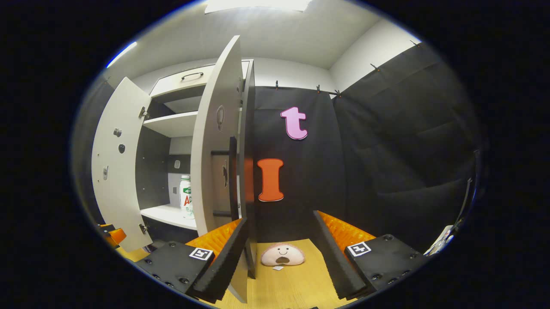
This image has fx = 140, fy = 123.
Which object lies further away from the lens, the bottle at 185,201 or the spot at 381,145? spot at 381,145
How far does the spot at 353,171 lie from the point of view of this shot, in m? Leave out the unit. 0.835
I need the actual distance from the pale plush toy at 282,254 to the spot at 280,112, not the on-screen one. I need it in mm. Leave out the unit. 957
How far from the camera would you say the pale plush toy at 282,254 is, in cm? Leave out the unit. 52.7
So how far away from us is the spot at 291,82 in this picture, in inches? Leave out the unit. 51.7
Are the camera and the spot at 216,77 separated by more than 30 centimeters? no
